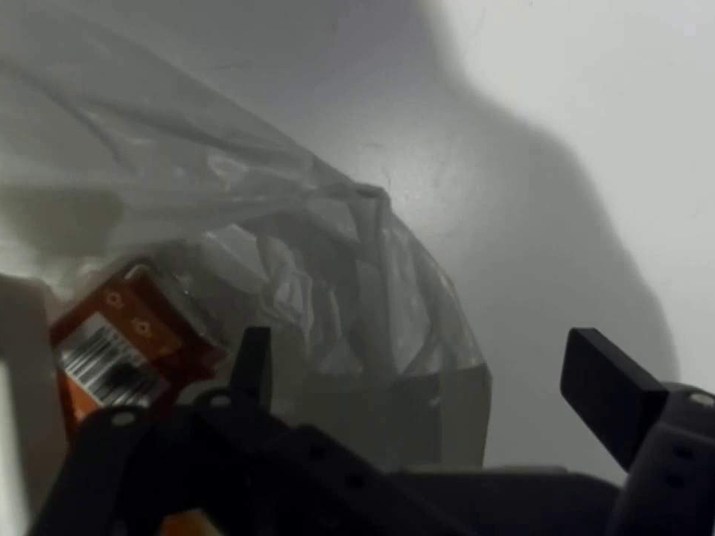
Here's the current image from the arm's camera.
spatial distance the surface at (60,499) to the surface at (502,387): 7.9 inches
the surface at (502,387) camera range: 9.8 inches
Euclidean the surface at (202,182)–the surface at (506,360): 5.9 inches
measured depth of the surface at (506,360): 9.7 inches
the surface at (455,120) depth: 9.0 inches
lens-to-surface at (675,353) distance: 11.1 inches
depth to the surface at (655,450): 3.8 inches
point-to-point distance the surface at (455,120)–the surface at (675,353): 6.5 inches
